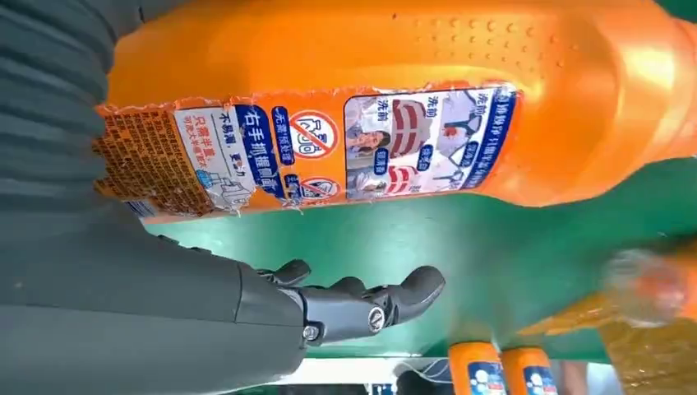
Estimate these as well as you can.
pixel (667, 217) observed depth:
11 inches.
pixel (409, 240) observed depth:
12 inches.
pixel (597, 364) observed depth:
32 inches.
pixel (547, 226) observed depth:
11 inches.
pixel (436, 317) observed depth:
19 inches.
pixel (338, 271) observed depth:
13 inches.
